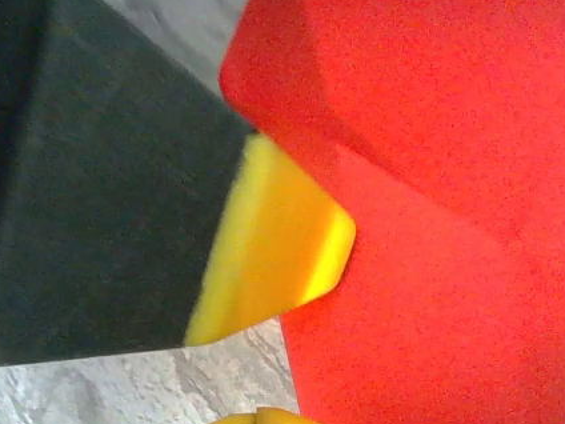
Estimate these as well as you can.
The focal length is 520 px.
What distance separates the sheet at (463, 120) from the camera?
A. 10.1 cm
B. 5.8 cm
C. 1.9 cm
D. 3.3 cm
A
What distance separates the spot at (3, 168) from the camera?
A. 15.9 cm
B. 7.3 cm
B
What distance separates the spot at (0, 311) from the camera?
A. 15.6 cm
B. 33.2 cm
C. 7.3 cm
C
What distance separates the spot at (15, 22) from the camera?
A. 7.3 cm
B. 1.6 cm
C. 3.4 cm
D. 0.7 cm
A
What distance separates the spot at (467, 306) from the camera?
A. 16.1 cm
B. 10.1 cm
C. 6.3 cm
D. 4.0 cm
B
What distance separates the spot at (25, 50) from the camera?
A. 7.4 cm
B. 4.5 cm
A
